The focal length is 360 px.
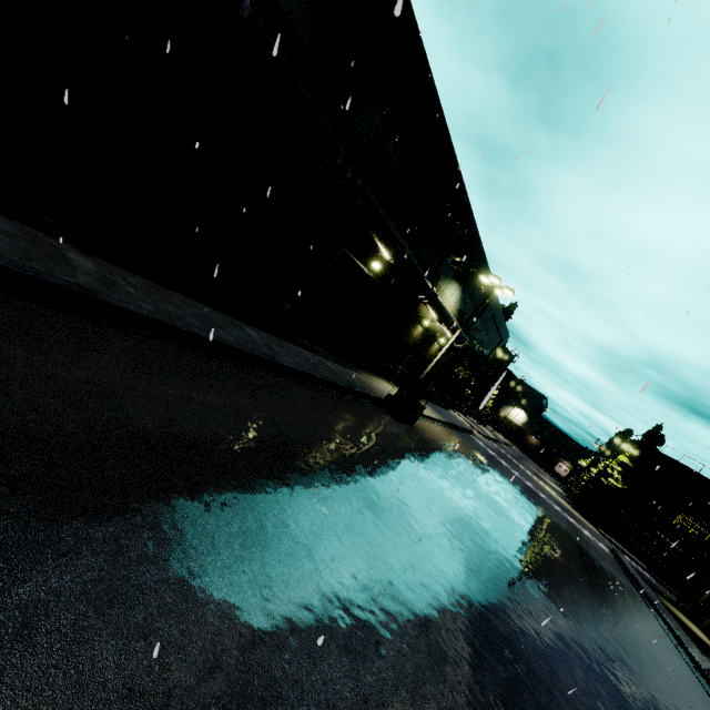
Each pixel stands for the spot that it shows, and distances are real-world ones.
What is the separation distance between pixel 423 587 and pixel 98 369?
6.11 meters

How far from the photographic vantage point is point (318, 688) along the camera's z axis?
328cm

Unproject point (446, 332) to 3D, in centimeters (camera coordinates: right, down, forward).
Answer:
(665, -165, 2580)

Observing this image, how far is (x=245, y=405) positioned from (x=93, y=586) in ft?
15.1

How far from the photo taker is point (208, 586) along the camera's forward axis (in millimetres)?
3402

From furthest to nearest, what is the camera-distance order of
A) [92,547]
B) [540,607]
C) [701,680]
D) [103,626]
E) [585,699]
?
[701,680]
[540,607]
[585,699]
[92,547]
[103,626]

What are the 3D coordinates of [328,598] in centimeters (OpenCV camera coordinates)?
(-32, 295, 430)

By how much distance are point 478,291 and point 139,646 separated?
28.3 meters

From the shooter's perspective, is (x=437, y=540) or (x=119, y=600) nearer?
(x=119, y=600)

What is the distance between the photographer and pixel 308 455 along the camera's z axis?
7301 millimetres

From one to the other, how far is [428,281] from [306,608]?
667 inches

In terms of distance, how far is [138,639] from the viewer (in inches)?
105

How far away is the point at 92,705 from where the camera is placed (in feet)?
7.29

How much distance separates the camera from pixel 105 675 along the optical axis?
238 centimetres

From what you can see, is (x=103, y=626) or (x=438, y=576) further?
(x=438, y=576)

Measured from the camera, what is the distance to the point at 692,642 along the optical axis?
56.6 ft

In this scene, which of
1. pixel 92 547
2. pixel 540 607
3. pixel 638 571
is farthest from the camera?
pixel 638 571

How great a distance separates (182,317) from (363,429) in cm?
635

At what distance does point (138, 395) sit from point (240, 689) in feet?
12.7

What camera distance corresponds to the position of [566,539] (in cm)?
2020

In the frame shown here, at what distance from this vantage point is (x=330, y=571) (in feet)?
15.5

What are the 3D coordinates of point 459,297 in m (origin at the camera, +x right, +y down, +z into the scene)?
(7.78, -4.24, 26.34)

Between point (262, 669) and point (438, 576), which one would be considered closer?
point (262, 669)
